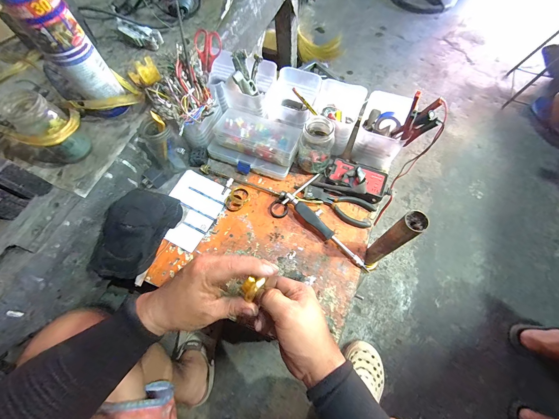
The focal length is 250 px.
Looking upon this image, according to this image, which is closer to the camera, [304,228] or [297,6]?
[304,228]

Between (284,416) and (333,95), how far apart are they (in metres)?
0.873

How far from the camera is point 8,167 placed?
1.073ft

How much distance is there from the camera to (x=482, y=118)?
1.183 metres

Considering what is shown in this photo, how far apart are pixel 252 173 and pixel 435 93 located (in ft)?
3.932

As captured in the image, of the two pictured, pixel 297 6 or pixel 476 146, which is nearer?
pixel 297 6

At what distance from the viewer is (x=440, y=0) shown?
4.852 feet

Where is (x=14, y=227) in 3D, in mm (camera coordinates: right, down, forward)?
(-383, 27, 359)

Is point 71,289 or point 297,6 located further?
point 297,6

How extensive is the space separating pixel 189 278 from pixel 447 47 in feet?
5.979

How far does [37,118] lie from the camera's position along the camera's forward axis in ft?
1.170

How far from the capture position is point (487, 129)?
1.164 metres

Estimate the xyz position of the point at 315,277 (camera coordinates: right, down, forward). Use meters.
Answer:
(0.061, 0.116, 0.423)

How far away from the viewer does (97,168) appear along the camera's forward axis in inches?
16.89

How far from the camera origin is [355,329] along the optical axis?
32.33 inches

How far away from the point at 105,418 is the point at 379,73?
1.596 meters

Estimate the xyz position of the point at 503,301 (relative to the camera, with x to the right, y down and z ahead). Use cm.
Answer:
(78.0, 32.0, 86.4)

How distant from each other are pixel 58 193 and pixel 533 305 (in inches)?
52.92

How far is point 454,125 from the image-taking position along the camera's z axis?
1130 mm

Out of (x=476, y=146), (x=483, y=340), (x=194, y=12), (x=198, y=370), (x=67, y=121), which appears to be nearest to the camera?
(x=67, y=121)

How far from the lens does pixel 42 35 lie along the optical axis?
0.334 m

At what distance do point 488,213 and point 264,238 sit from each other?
3.302 feet

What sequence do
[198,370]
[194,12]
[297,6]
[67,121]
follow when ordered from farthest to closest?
1. [297,6]
2. [198,370]
3. [194,12]
4. [67,121]
